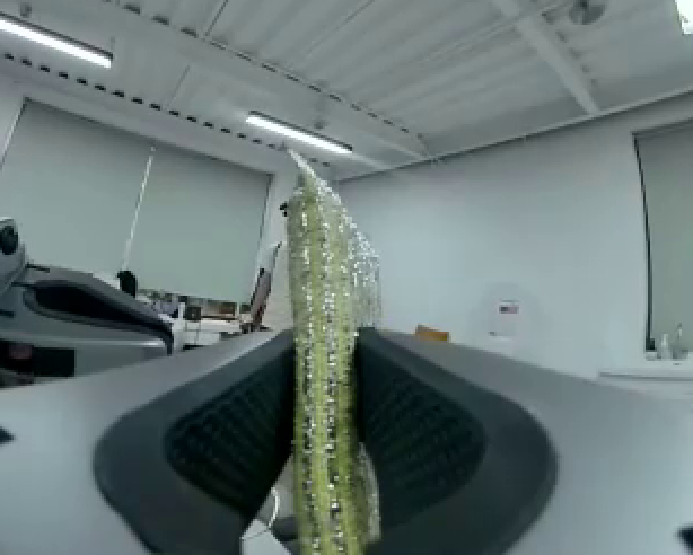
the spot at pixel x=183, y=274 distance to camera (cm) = 430.9
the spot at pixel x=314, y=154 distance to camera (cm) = 464.7
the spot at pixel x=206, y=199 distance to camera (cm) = 432.4
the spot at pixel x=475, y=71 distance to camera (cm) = 221.2
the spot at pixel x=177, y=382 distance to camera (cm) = 7.5
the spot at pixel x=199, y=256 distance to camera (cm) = 438.6
